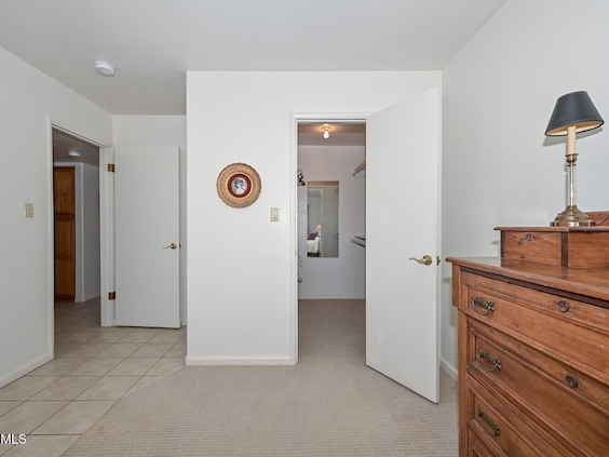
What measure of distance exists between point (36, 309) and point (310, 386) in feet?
7.44

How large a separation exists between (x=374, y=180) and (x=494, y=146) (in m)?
0.77

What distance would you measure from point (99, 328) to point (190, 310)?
1630 millimetres

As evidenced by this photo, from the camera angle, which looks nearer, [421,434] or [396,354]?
[421,434]

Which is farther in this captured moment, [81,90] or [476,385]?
[81,90]

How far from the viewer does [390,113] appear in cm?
205

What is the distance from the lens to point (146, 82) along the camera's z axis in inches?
95.0

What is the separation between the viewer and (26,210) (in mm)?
2072

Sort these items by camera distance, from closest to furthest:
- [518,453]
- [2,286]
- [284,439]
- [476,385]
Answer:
[518,453]
[476,385]
[284,439]
[2,286]

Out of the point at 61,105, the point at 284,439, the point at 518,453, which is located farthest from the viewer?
the point at 61,105

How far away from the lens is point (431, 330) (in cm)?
181

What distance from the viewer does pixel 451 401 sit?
6.02ft

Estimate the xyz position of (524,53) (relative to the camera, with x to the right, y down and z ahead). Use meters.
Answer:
(1.15, -0.92, 1.51)

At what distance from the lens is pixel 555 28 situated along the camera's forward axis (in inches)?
52.2

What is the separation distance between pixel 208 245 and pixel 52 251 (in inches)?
55.0

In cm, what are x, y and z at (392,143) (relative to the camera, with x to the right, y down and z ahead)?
(64, -62, 204)

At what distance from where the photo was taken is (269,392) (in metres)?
1.88

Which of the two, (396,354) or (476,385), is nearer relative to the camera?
(476,385)

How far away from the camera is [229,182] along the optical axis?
2249mm

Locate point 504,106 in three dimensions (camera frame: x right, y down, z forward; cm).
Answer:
(115, -70, 165)

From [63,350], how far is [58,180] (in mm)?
3084

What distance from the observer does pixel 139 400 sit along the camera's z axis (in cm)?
177

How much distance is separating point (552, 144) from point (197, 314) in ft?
8.25
